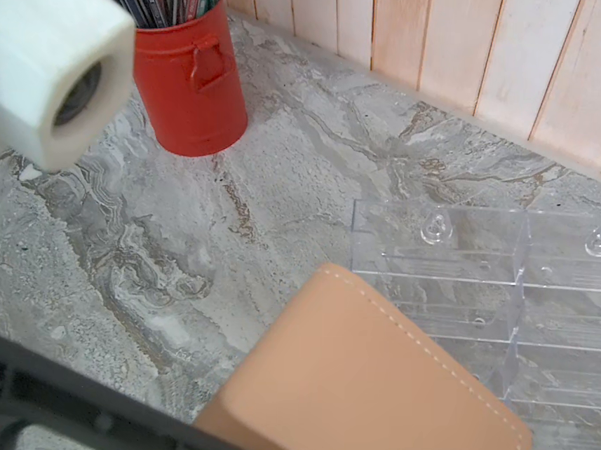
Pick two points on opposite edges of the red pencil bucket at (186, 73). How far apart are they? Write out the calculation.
Physical span ~ 10.8 cm
Edge pixels: (177, 26), (202, 155)
Apparent span = sqrt((202 - 177)**2 + (155 - 26)**2) = 131 px
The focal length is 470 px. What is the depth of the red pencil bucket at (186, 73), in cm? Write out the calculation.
Distance from the camera = focal length * physical span / apparent span = 470 * 10.8 / 131 = 38.7 cm
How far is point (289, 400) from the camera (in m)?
0.100
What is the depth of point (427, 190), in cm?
42.2
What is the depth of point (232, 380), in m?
0.101
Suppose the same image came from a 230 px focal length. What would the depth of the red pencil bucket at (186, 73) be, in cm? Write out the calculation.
Distance from the camera = focal length * physical span / apparent span = 230 * 10.8 / 131 = 19.0 cm
